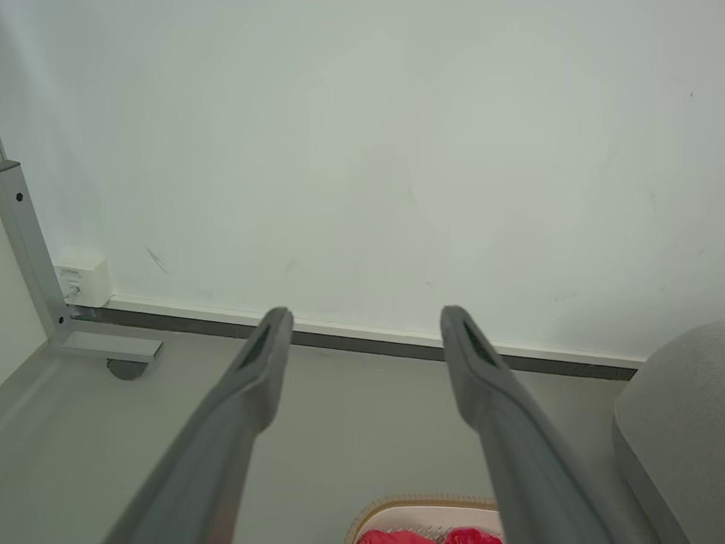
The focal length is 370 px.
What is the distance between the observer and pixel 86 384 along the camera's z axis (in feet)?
2.024

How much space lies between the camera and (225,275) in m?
0.698

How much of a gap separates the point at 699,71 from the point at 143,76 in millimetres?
823

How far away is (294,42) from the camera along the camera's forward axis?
50.5 centimetres

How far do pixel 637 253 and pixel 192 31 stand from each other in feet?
2.722

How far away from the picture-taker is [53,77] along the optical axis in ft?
1.688

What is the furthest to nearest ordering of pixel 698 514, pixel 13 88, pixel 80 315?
pixel 80 315 → pixel 13 88 → pixel 698 514

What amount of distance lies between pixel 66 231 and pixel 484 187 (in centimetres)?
73.4

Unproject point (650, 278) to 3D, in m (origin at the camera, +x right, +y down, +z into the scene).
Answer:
(0.560, 0.013, 0.725)

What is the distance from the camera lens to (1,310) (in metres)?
0.488

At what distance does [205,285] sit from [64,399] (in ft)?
0.938

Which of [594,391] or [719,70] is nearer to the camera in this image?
[719,70]

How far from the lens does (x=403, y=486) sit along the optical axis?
564 mm

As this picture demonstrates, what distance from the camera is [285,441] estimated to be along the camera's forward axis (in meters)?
0.595

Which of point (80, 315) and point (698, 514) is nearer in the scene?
point (698, 514)

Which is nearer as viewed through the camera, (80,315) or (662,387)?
(662,387)

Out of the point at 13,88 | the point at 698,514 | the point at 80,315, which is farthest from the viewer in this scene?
the point at 80,315

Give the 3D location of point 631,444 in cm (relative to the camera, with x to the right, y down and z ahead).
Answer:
(41.4, 26.6, 57.5)

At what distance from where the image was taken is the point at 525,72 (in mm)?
532

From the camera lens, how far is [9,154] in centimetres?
56.9

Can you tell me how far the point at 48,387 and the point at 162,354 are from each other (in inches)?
7.04

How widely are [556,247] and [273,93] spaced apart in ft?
1.808

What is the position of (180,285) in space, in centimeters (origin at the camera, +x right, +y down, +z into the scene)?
(-35.1, 2.5, 70.7)
